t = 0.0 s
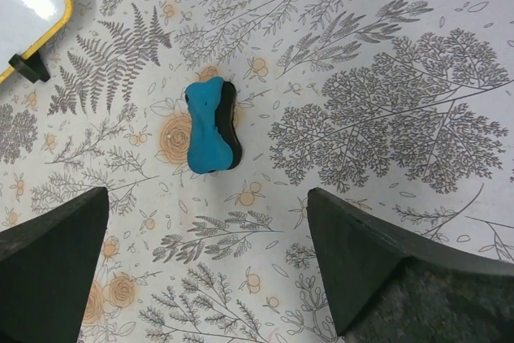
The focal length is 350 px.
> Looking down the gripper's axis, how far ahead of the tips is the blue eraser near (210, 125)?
104 mm
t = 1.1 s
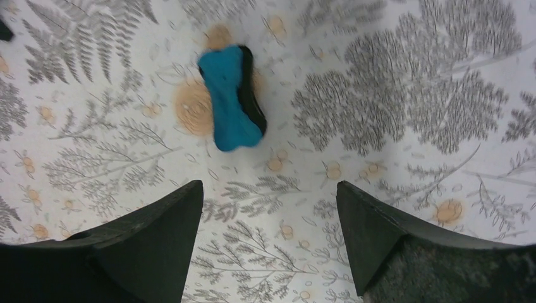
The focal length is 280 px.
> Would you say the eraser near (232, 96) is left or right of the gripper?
left
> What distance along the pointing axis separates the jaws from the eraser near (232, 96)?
74 mm
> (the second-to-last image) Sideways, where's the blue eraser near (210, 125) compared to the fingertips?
2 mm right
